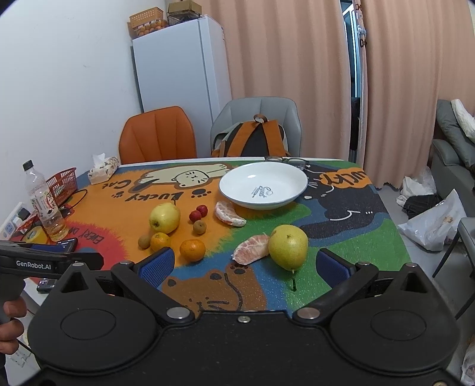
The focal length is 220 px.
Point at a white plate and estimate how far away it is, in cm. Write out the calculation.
Location: (234, 190)
Endpoints: (219, 187), (308, 179)
Apparent size = sqrt((308 - 219)^2 + (187 - 179)^2) = 89 px
True size: about 20.7 cm
Depth = focal length * true size / apparent size = 220 * 20.7 / 89 = 51.2 cm
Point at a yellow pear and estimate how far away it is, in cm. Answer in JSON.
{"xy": [288, 247], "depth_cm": 30.7}
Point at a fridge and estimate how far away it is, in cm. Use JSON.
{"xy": [181, 65], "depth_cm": 115.1}
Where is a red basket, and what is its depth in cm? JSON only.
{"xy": [62, 186], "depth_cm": 67.5}
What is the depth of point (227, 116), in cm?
109.9
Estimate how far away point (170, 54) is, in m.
1.11
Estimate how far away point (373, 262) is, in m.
0.31
